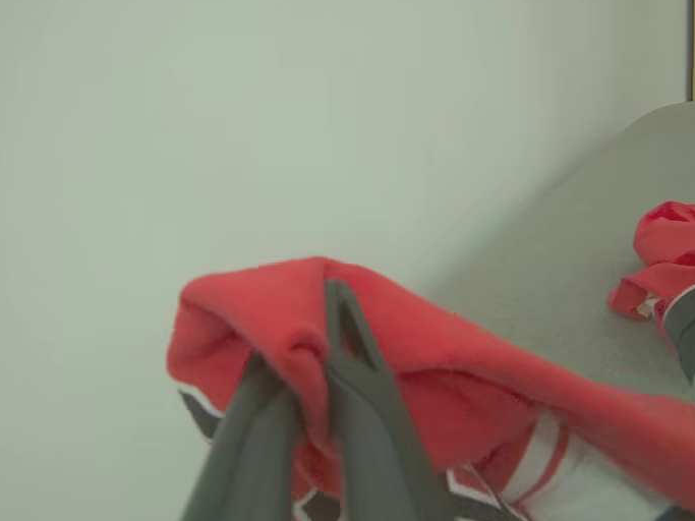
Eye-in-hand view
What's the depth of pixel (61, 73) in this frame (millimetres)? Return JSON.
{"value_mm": 415}

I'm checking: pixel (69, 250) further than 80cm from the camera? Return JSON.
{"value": false}

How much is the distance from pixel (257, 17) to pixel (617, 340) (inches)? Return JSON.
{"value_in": 20.0}

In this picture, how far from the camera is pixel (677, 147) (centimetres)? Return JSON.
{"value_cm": 87.6}

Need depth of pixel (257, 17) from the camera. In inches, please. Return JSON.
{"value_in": 21.1}

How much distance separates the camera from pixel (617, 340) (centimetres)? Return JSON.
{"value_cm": 50.6}

